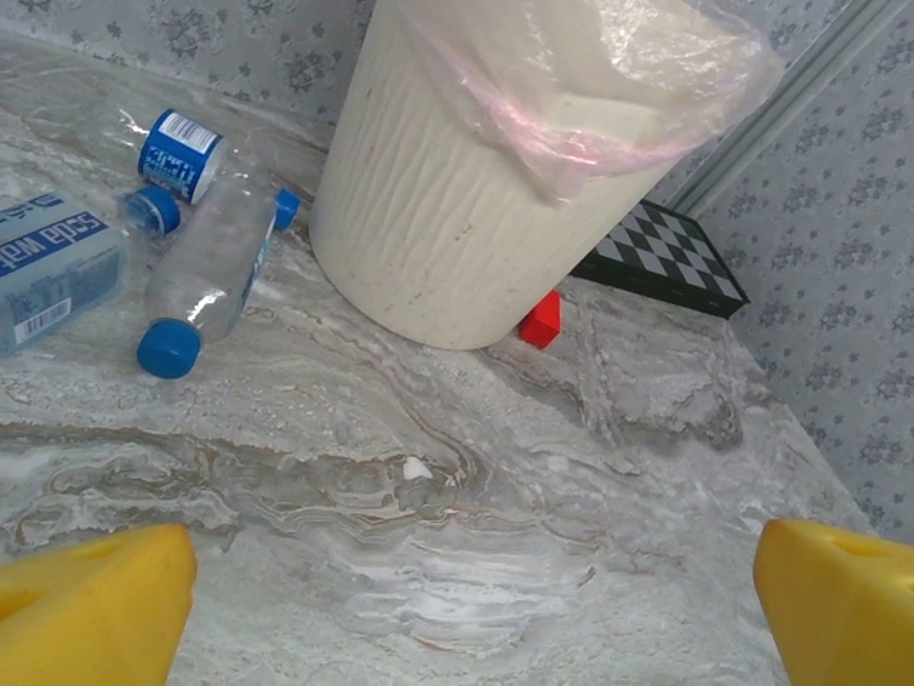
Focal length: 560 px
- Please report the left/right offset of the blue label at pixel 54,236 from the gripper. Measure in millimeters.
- Left 225mm.
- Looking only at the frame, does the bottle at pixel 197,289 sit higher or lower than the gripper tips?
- Higher.
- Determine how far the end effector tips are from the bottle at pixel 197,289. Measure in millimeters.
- 296mm.
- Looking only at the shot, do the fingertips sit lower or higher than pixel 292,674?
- Higher.
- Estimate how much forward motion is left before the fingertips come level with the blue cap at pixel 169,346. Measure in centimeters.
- 21cm.
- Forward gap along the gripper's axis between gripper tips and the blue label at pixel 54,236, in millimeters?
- 224mm.
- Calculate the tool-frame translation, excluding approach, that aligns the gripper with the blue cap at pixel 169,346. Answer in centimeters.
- Left 17cm, then down 6cm.
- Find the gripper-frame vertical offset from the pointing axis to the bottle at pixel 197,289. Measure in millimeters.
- Down 42mm.
